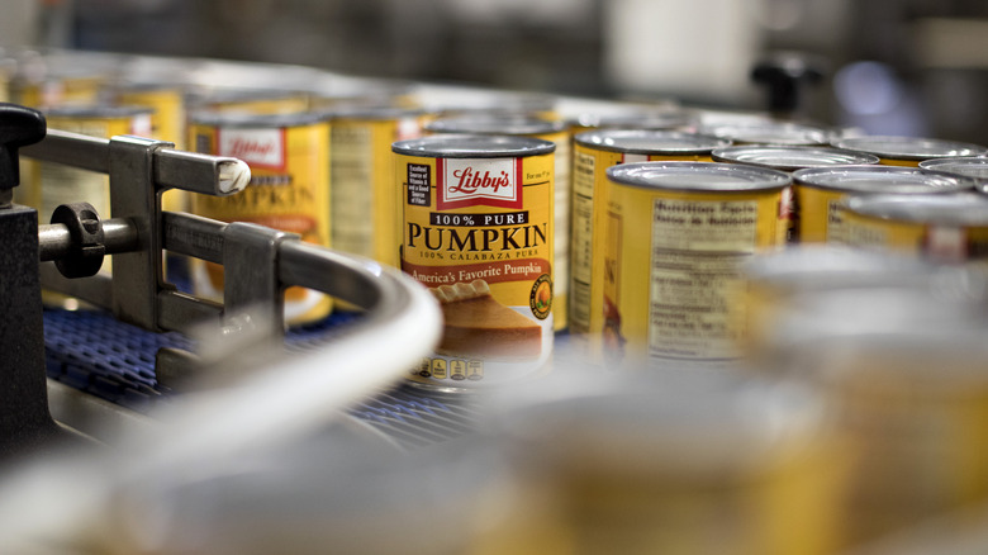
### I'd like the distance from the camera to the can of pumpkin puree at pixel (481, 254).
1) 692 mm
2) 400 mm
1)

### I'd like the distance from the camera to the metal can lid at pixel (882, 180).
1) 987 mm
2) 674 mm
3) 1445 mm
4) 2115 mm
2)

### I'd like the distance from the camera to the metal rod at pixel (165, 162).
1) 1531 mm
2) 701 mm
2)

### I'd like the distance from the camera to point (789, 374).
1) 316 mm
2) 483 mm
2)

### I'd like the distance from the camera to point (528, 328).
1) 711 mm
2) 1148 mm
1)

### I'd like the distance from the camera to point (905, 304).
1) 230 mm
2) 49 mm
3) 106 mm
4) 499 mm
4)

